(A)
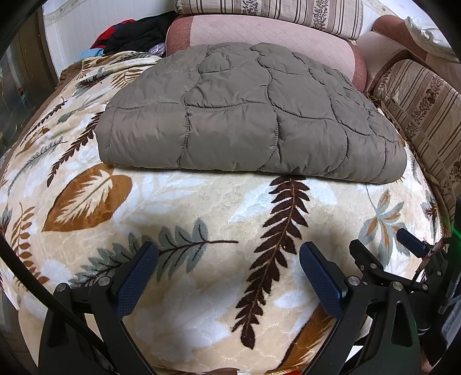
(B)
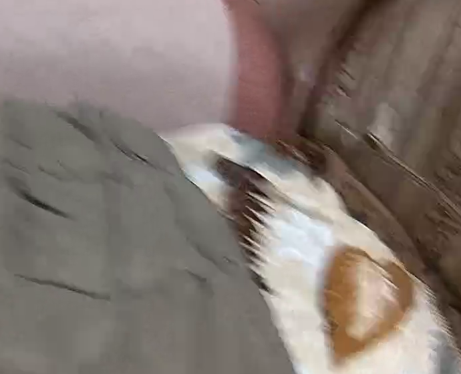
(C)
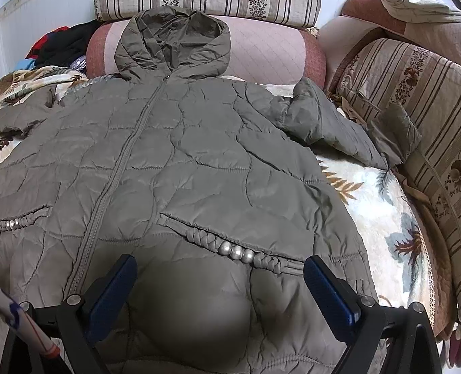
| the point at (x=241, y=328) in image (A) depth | 14 centimeters. |
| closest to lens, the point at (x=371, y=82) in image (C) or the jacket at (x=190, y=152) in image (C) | The jacket at (x=190, y=152) in image (C). |
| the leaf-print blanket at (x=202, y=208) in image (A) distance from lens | 20 centimeters. |
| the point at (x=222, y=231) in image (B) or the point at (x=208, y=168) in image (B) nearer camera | The point at (x=222, y=231) in image (B). |
